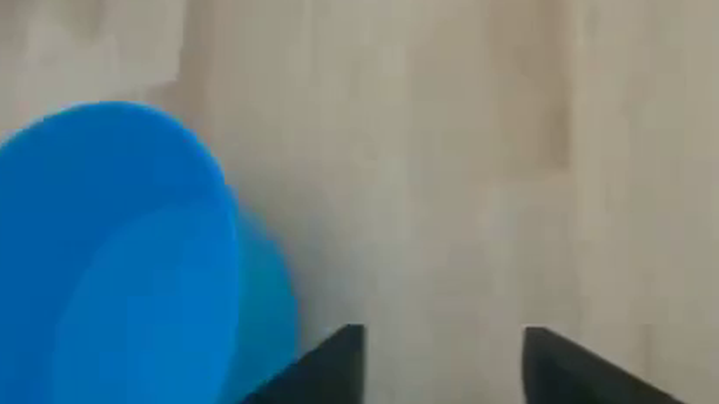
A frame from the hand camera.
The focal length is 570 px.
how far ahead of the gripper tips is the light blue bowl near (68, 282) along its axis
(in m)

0.075 m

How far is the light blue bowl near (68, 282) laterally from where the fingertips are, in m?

left 0.121 m

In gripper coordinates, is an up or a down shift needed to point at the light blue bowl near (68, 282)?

down

